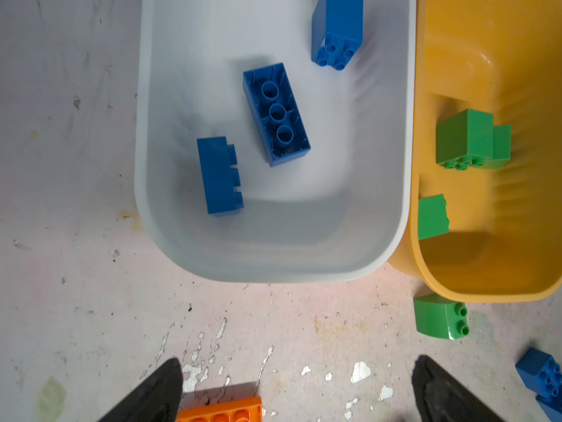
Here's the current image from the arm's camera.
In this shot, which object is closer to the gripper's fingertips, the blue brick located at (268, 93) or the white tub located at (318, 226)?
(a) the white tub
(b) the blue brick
a
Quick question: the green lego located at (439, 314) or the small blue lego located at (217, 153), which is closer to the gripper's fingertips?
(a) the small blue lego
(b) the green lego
a
